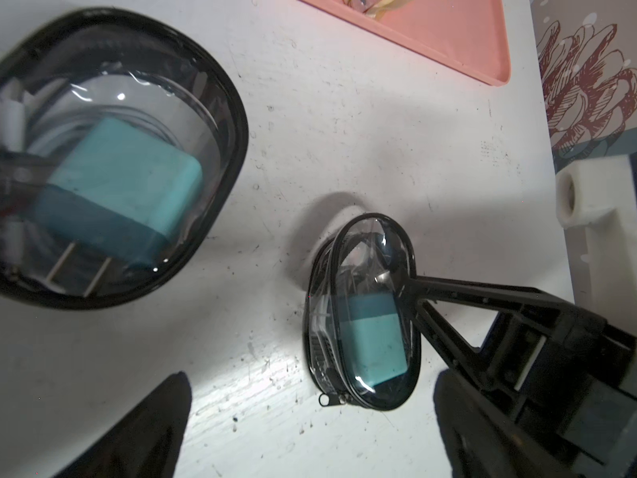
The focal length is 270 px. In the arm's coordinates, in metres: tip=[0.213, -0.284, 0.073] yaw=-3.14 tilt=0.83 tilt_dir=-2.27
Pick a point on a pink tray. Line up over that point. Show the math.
Pink tray: pixel (455, 32)
Spot straight below the gripper: (245, 346)
Offset right in the image ≈ 0.229 m
Offset up in the image ≈ 0.285 m
Image right, in the arm's axes = (cos(yaw), sin(yaw)) = (cos(-3.14), sin(-3.14)) = (-1.000, -0.002)
Image up, in the arm's axes = (-sin(yaw), cos(yaw)) = (0.002, -1.000)
Move = offset right * image right + offset up * image up = 0.229 * (-1.000, -0.002) + 0.285 * (0.002, -1.000) = (-0.228, -0.285) m
Goal = tip + move = (0.213, -0.284) + (-0.228, -0.285) = (-0.015, -0.569) m
Distance to move = sqrt((-0.228)^2 + (-0.285)^2) = 0.365 m
Lined up to begin with (within 0.02 m)? 0.365 >= 0.02, so no
